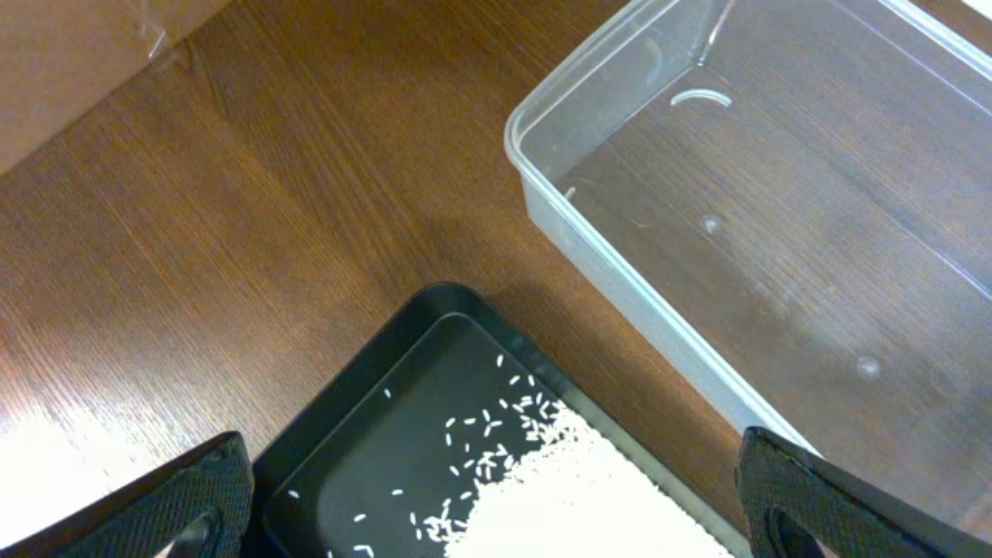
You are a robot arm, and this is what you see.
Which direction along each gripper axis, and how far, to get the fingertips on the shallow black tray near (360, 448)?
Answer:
7.9 cm to the left, then 14.2 cm down, then 14.5 cm forward.
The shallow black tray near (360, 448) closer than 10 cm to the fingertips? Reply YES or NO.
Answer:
NO.
